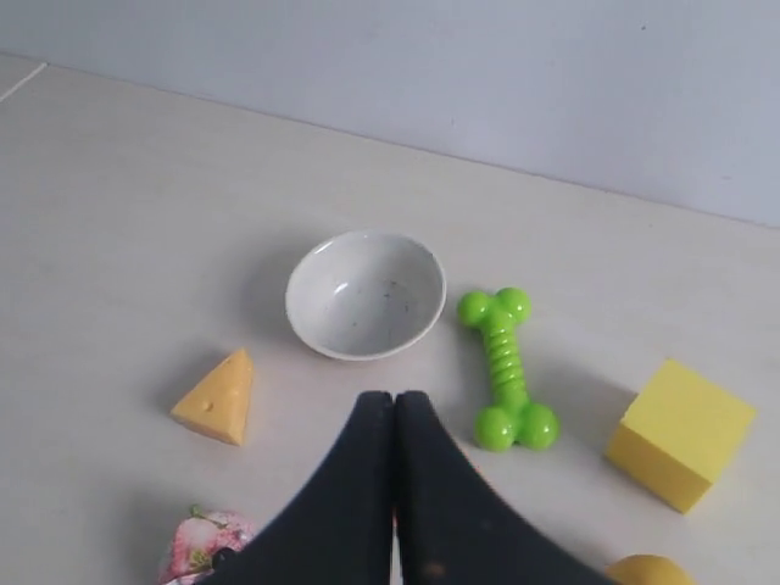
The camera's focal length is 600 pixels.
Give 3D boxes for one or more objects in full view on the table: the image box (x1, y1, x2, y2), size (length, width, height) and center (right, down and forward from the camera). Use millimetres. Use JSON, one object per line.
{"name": "yellow cube", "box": [606, 360, 756, 513], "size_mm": [68, 60, 59], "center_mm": [188, 97, 406]}
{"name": "orange cheese wedge", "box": [171, 349, 254, 446], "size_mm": [67, 49, 35], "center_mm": [-119, 86, 463]}
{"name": "white bowl", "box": [285, 232, 446, 361], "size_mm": [122, 93, 53], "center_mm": [-19, 4, 500]}

